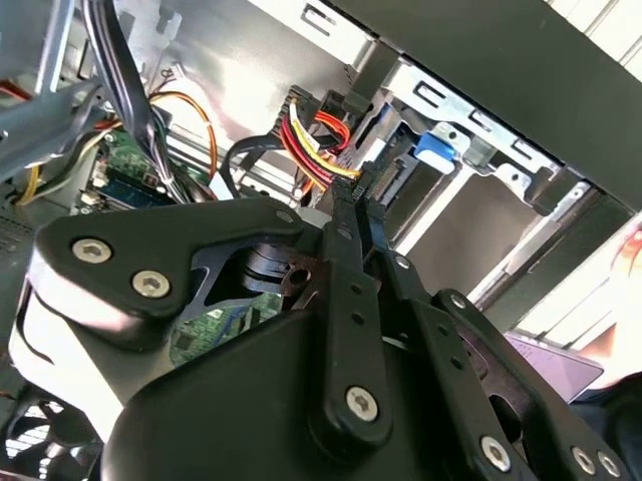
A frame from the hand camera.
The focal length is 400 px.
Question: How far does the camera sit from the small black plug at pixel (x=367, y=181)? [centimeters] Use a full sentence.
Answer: From the look of it, the small black plug at pixel (x=367, y=181) is 16.4 cm from the camera.

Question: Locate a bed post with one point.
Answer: I don't see the bed post anywhere in the frame.

